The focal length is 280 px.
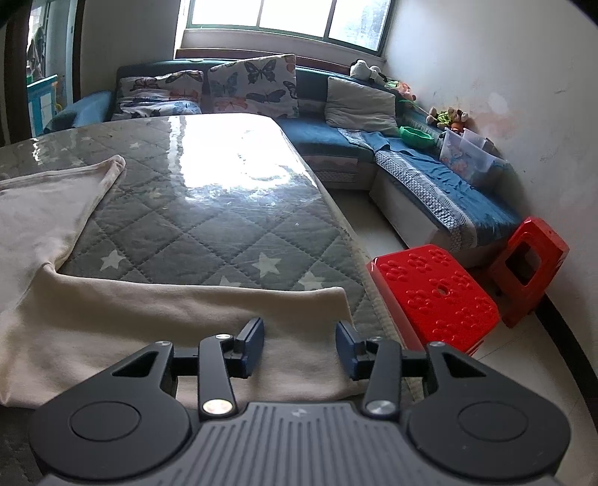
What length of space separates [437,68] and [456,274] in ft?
7.22

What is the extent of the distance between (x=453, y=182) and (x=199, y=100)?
1.71 metres

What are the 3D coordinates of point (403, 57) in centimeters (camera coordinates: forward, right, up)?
(210.4, 105.0, 202.7)

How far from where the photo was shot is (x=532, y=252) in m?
1.14

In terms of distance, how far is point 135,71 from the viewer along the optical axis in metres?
1.36

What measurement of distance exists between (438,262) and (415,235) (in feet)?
2.58

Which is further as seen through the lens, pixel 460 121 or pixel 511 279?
pixel 460 121

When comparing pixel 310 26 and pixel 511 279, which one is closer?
pixel 511 279

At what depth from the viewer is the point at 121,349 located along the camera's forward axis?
139mm

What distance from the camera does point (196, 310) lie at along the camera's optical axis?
16.8 cm

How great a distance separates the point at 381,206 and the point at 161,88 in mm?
1635

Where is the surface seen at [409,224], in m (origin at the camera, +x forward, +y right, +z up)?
(1.392, 0.585, 0.186)

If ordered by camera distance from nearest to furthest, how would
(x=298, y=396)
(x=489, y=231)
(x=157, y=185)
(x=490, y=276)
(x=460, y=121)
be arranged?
(x=298, y=396) < (x=157, y=185) < (x=489, y=231) < (x=490, y=276) < (x=460, y=121)

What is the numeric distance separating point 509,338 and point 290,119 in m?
1.94

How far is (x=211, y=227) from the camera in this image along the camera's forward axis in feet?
0.81

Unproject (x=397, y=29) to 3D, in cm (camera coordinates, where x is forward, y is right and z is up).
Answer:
(205.7, 104.1, 244.9)

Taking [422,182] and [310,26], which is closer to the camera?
[422,182]

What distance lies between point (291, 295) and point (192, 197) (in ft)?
0.55

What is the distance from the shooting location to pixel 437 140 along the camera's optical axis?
5.583 ft

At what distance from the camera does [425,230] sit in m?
1.27

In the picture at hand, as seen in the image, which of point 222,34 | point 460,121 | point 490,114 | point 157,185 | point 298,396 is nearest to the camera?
point 298,396

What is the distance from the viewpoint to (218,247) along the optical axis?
22.8 centimetres

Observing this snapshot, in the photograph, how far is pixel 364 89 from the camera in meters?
1.84
